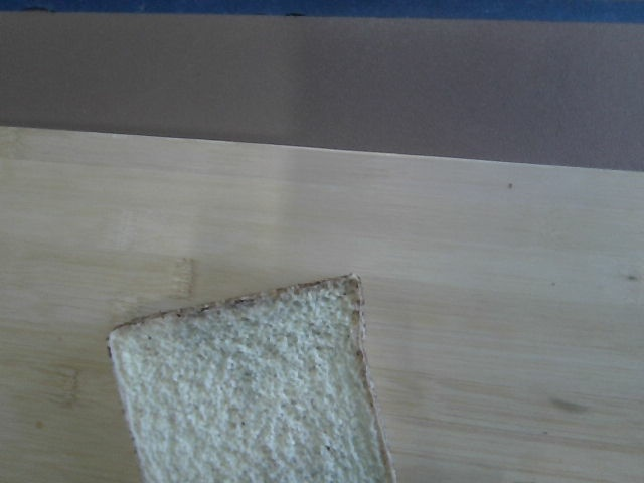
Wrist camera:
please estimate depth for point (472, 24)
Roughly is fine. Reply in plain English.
Point (472, 24) sits 0.21 m from the camera.
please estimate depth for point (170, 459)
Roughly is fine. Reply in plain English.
Point (170, 459) sits 0.20 m from the camera.
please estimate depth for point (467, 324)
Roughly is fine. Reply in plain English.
Point (467, 324) sits 0.20 m from the camera.
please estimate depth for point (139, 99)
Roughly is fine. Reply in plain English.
Point (139, 99) sits 0.23 m from the camera.
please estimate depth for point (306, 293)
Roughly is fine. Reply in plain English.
Point (306, 293) sits 0.19 m from the camera.
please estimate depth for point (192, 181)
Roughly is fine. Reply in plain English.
Point (192, 181) sits 0.21 m from the camera.
